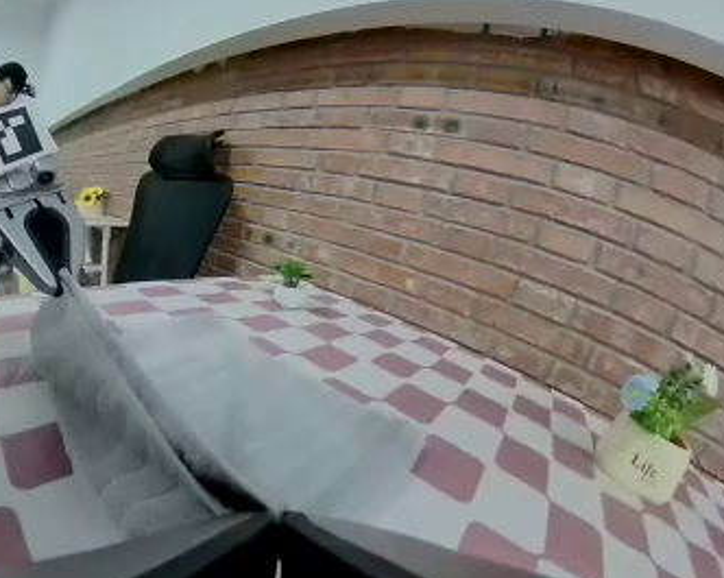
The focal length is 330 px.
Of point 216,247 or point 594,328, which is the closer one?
point 594,328

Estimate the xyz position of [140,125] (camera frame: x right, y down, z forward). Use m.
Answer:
(-1.056, -0.887, 1.396)

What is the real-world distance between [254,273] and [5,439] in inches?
35.68

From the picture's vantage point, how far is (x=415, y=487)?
24.9 centimetres

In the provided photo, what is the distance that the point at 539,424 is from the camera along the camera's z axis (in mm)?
449

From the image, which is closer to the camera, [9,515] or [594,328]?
[9,515]

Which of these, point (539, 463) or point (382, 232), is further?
point (382, 232)

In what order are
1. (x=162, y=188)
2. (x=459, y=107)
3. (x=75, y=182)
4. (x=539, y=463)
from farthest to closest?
(x=75, y=182)
(x=162, y=188)
(x=459, y=107)
(x=539, y=463)

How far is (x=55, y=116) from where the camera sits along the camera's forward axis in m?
1.957

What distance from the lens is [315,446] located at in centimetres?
26.1

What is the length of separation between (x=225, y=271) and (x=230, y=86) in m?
0.671

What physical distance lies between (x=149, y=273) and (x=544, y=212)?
1125mm

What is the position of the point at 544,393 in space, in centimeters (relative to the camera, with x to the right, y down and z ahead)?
(34.9, 18.1, 58.5)

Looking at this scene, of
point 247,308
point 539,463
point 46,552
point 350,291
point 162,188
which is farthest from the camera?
point 162,188

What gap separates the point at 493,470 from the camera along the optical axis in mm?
307

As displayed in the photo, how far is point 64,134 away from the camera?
218.1 centimetres

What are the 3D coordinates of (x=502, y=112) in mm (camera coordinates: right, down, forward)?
(298, -369, 670)

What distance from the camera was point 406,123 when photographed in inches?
30.40

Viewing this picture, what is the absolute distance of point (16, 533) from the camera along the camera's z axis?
0.278ft

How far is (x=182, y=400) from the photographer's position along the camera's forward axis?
0.263m

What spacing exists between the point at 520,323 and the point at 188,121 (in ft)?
4.443

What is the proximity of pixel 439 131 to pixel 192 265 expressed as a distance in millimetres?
756

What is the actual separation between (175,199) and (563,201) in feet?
3.569
